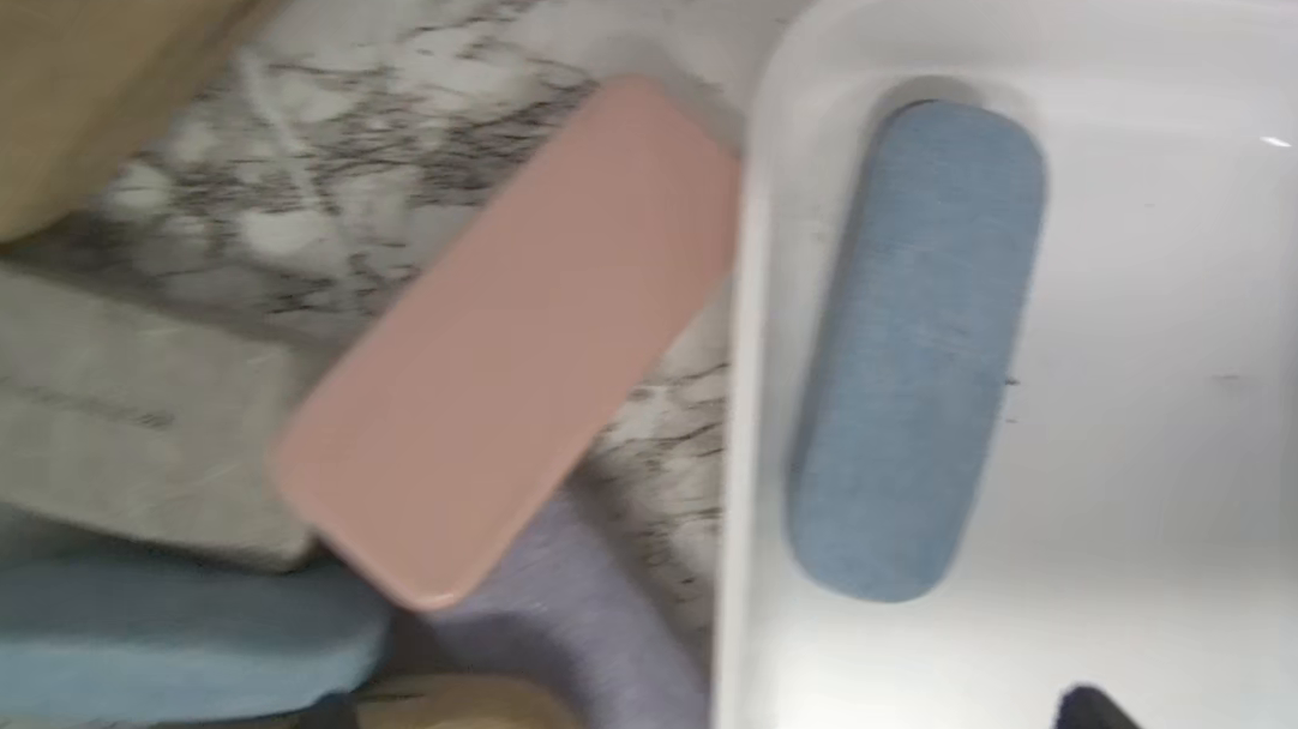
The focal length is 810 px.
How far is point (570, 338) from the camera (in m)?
0.234
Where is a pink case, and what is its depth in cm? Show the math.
Position in the image: (452, 419)
Opposite edges: (338, 552), (704, 132)
Size in pixels = √((704 - 338)² + (552 - 132)²) = 557 px
Real size ≈ 15.4 cm
Distance = focal length · real size / size in pixels = 810 · 15.4 / 557 = 22.4 cm
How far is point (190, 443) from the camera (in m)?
0.243
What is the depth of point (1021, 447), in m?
0.288
